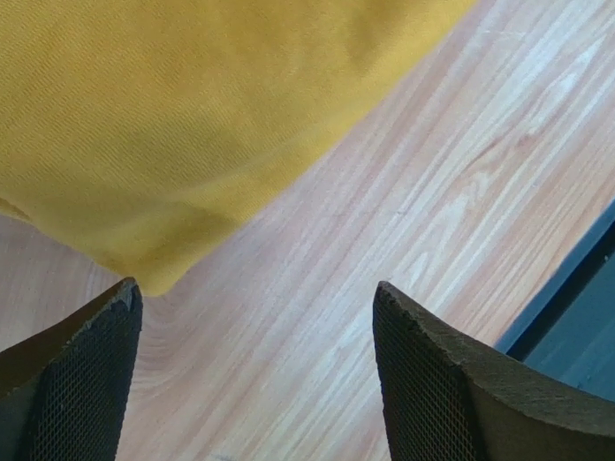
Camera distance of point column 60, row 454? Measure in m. 0.087
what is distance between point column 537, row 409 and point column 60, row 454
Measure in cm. 7.0
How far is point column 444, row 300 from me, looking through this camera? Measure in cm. 24.3
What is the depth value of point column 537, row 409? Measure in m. 0.076
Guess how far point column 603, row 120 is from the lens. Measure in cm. 22.6
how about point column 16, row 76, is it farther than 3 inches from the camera Yes.
